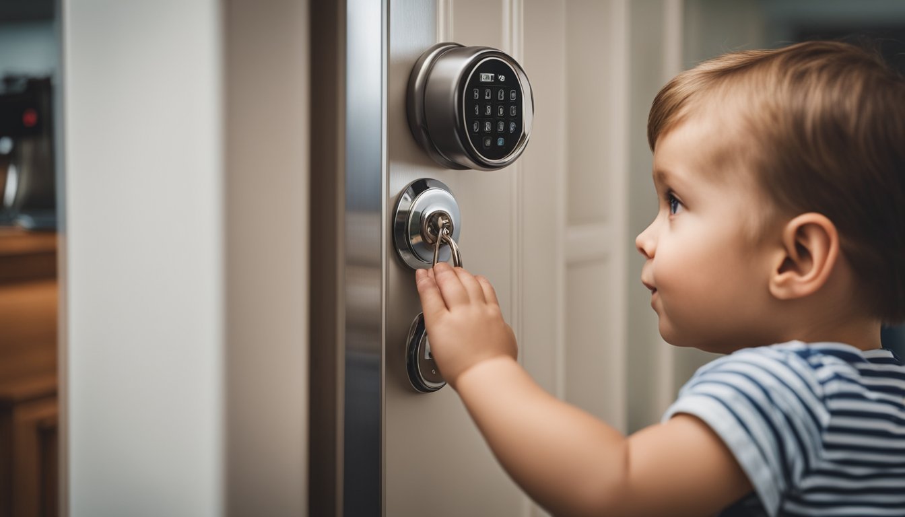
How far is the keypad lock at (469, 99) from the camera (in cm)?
50.4
